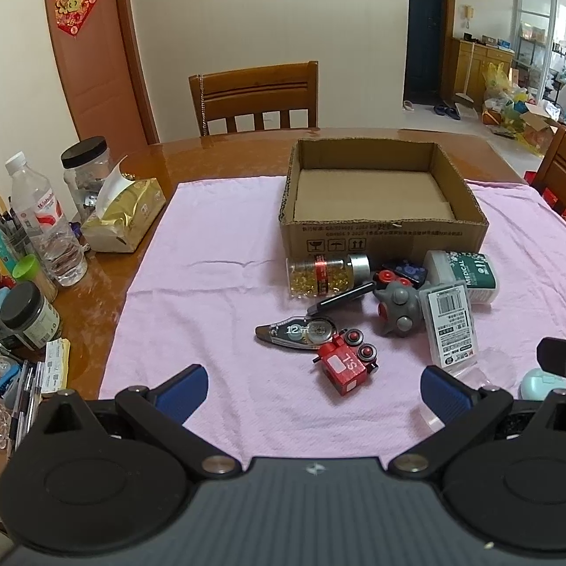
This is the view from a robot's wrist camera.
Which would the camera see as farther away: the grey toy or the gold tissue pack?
The farther one is the gold tissue pack.

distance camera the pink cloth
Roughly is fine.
16 inches.

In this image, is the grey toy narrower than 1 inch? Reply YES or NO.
NO.

